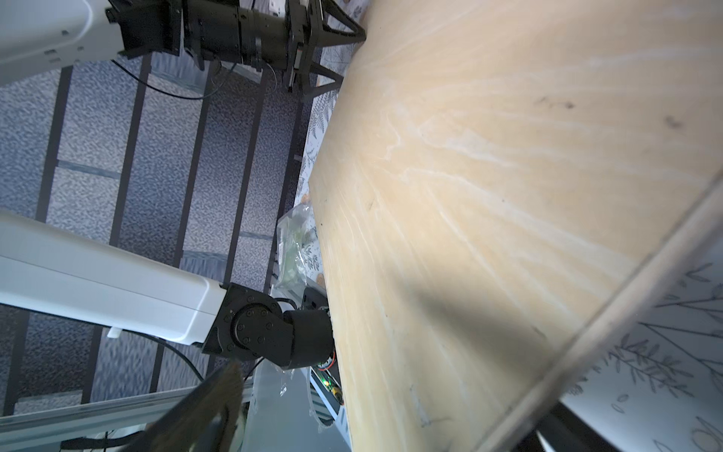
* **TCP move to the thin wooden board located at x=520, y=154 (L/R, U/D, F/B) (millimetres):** 46 to the right, 72 up, 15 forward
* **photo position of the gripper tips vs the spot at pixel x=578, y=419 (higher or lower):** higher
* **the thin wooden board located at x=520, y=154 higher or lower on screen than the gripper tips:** higher
